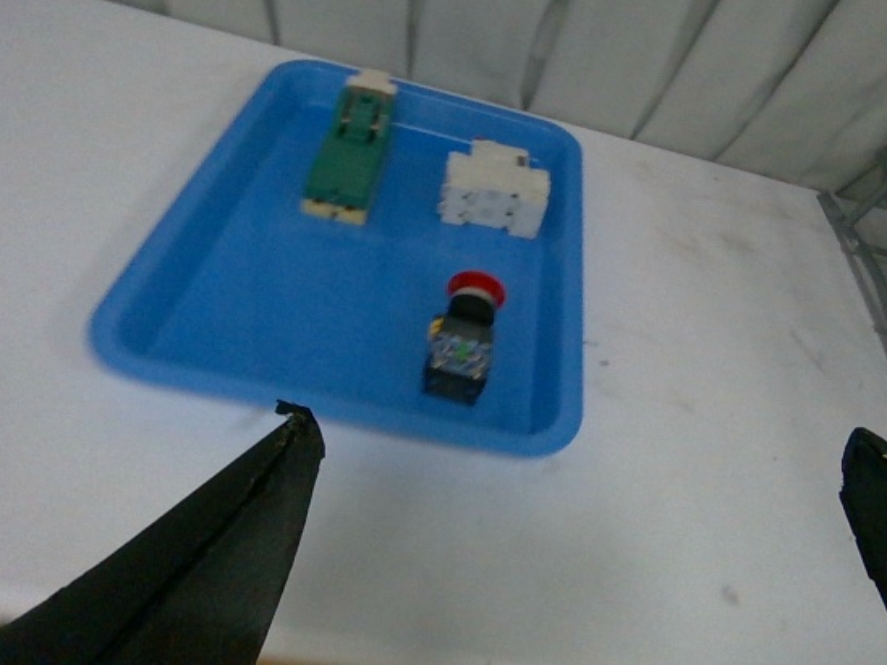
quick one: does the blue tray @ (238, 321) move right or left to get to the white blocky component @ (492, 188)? right
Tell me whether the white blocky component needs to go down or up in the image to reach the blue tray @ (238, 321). down
